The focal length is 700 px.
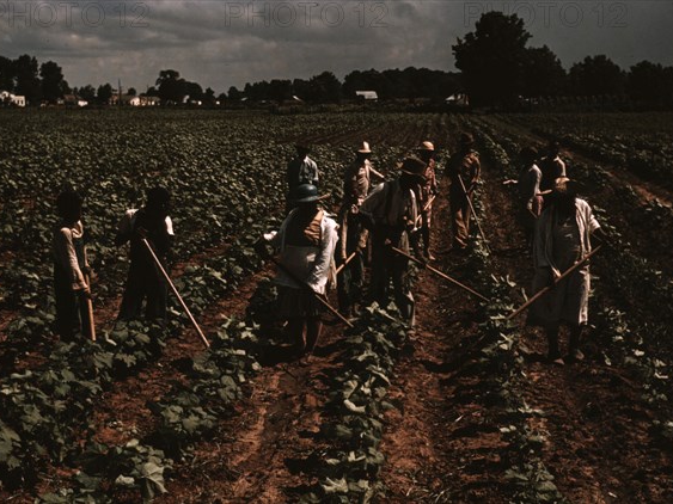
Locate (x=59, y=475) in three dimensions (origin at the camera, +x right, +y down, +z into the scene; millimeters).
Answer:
(-2045, 1653, 5196)

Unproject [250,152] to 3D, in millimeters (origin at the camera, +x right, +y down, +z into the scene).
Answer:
(-3290, -3817, 26885)

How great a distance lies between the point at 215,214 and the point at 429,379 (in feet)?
25.0

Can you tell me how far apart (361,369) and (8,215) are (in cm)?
881

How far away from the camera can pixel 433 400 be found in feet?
22.3

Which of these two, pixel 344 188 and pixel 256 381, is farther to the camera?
pixel 344 188

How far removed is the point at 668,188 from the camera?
20.9 metres

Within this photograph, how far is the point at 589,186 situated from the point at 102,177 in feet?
46.7

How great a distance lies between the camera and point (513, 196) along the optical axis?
18465 millimetres

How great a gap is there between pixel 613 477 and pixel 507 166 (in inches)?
737

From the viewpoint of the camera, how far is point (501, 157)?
25.3m

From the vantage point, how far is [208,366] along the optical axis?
6267 mm

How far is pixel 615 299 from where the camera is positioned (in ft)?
31.7

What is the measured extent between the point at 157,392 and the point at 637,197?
14.5 m

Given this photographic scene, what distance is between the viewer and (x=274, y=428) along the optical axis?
6.10m

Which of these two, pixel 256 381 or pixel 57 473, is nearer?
pixel 57 473

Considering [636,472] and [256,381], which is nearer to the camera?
[636,472]

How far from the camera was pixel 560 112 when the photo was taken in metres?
77.7

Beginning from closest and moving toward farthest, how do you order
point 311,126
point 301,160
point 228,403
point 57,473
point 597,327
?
1. point 57,473
2. point 228,403
3. point 597,327
4. point 301,160
5. point 311,126

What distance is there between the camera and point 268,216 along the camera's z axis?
47.5 ft

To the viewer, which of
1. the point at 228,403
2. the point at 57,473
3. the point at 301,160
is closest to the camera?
the point at 57,473

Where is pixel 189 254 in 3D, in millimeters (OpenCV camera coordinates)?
(-2454, 50, 11746)

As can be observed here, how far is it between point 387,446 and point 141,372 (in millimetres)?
2676
